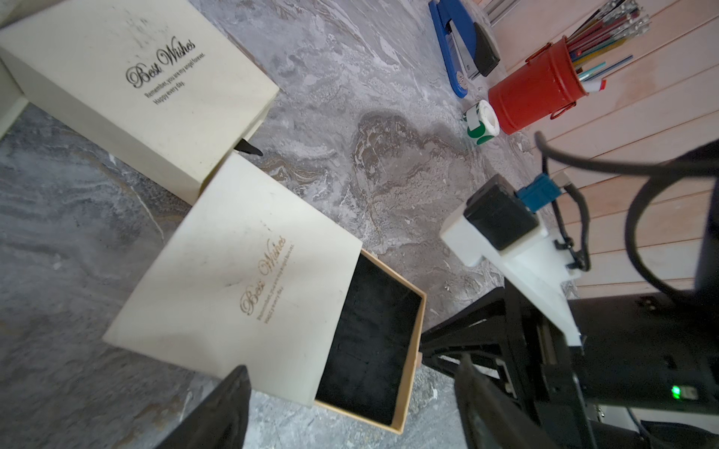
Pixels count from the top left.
Find the distance between the spot at pixel (365,135) and the camera. No need to be exact. Answer: Roughly 0.24 metres.
How far are the spot at pixel (220,200) and the spot at pixel (100,168) from each other? No need to be exact. Answer: Roughly 0.06 metres.
How far does the camera sit from the spot at pixel (99,71)? No need to be exact. Answer: Roughly 0.10 metres.
What depth does the camera see the spot at pixel (100,168) at? No need to be exact. Answer: Roughly 0.13 metres.
Depth estimate for the spot at pixel (290,311), please. No need to be exact. Answer: Roughly 0.13 metres.
What distance separates the spot at pixel (175,203) from the camera? No need to be exact. Answer: Roughly 0.14 metres.
